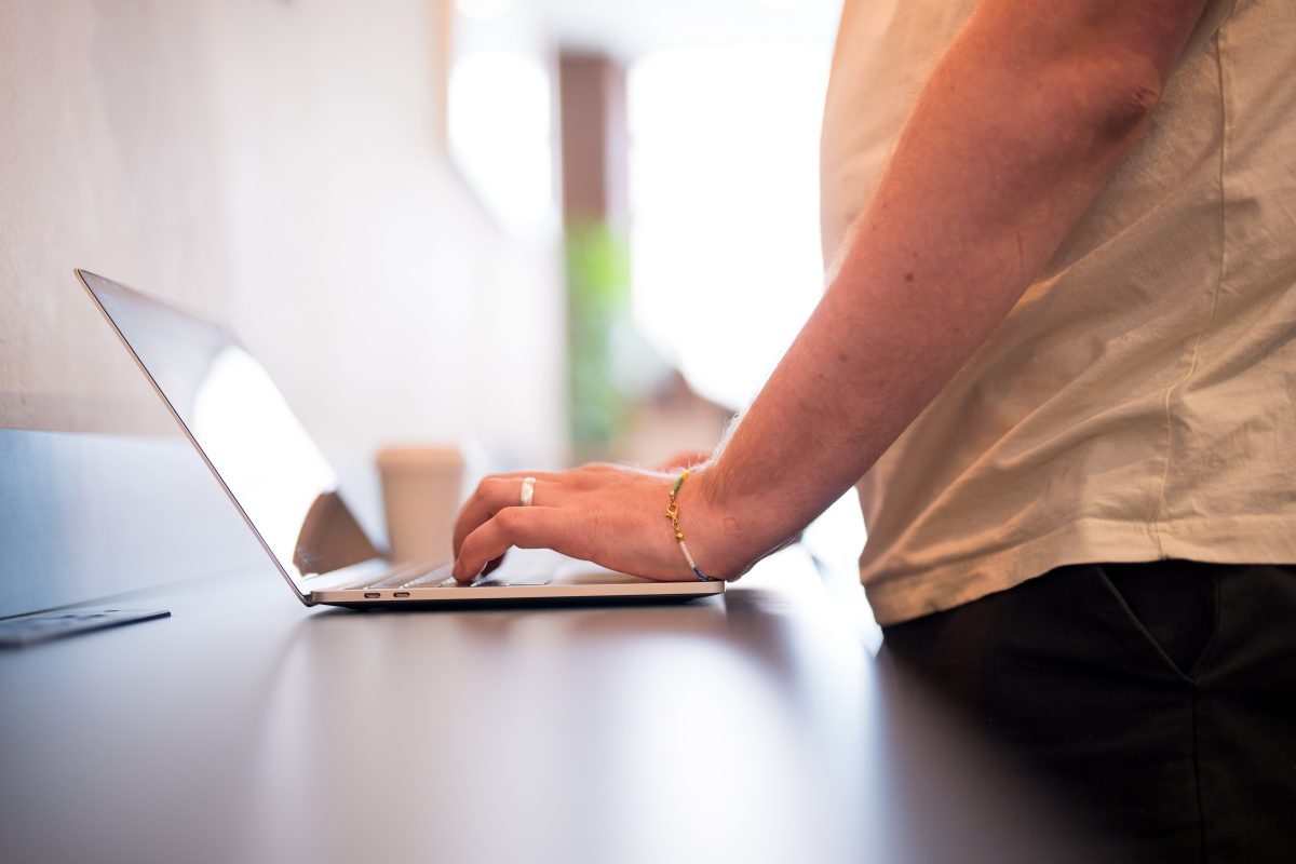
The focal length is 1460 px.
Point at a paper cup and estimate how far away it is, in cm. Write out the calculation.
Position in the image: (421, 500)
Endpoints: (420, 561), (421, 447)
Apparent size = √((421 − 420)² + (561 − 447)²) = 114 px
True size ≈ 8.7 cm
Depth = focal length × true size / apparent size = 1460 × 8.7 / 114 = 111.4 cm
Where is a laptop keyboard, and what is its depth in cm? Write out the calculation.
Position in the image: (503, 576)
Endpoints: (363, 585), (568, 559)
Apparent size = √((568 − 363)² + (585 − 559)²) = 207 px
True size ≈ 11.4 cm
Depth = focal length × true size / apparent size = 1460 × 11.4 / 207 = 80.4 cm
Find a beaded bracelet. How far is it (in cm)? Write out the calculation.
Position in the image: (675, 526)
Endpoints: (675, 478), (702, 580)
Apparent size = √((702 − 675)² + (580 − 478)²) = 106 px
True size ≈ 5.0 cm
Depth = focal length × true size / apparent size = 1460 × 5.0 / 106 = 68.9 cm
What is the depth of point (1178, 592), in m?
0.56
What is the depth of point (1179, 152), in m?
0.58
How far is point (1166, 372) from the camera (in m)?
0.58
